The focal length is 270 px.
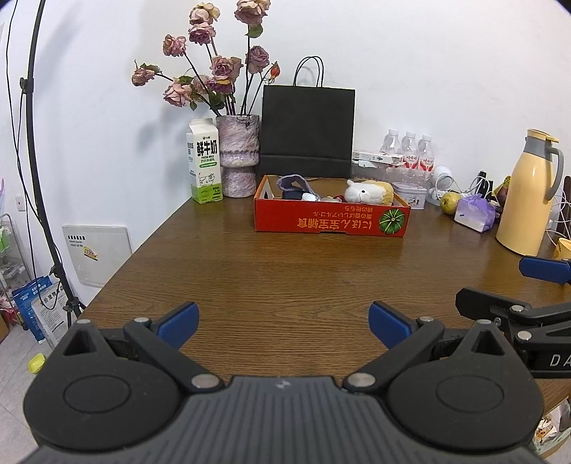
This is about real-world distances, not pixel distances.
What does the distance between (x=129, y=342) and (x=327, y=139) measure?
2.303ft

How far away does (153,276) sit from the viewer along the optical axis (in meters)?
0.393

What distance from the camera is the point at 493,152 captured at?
754 mm

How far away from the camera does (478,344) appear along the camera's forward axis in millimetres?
72

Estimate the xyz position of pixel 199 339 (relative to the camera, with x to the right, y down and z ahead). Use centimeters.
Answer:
(-9.8, 11.8, 28.2)

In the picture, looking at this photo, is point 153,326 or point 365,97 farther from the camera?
point 365,97

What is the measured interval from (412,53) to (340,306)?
0.835 meters

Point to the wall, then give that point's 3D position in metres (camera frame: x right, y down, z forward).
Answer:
[428,64], at (0.485, -0.579, 0.652)

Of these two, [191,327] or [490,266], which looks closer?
[191,327]

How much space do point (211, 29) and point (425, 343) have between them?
0.667 metres

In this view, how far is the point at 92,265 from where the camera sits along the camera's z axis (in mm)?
1023

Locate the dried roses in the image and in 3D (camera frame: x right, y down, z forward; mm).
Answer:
(214, 68), at (-163, -401, 523)

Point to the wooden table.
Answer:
(286, 271)

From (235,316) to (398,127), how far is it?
77.1 centimetres

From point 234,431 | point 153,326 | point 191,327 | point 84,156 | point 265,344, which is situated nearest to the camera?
point 234,431

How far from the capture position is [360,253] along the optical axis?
0.477m

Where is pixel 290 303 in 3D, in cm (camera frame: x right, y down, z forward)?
(0.9, 8.8, 34.9)

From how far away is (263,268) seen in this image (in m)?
0.430

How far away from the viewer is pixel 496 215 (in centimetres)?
65.7

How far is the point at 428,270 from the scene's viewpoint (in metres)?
0.426
